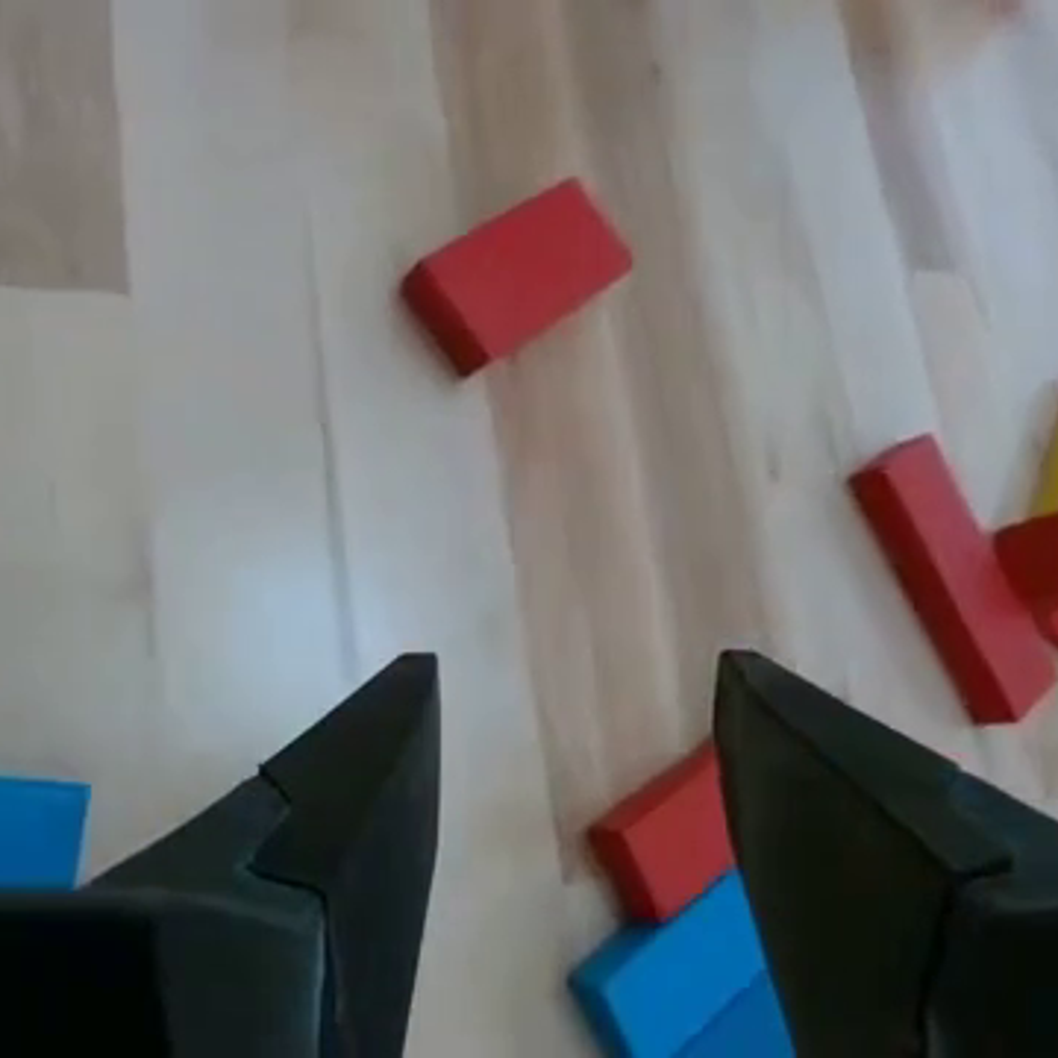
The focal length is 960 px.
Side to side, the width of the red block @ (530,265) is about 3.1 cm.
